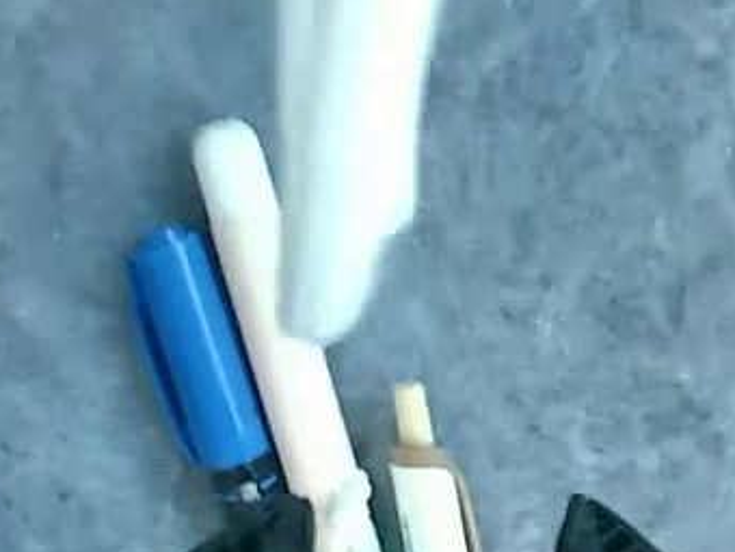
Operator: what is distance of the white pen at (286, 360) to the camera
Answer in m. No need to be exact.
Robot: 0.16 m
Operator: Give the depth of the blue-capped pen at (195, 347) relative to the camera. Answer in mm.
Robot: 159 mm
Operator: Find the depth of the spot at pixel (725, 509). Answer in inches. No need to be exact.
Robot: 7 in
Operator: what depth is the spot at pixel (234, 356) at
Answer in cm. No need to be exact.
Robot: 16 cm
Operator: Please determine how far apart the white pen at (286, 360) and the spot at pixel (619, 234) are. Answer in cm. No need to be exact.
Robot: 6 cm
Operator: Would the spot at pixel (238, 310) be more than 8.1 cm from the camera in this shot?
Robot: yep
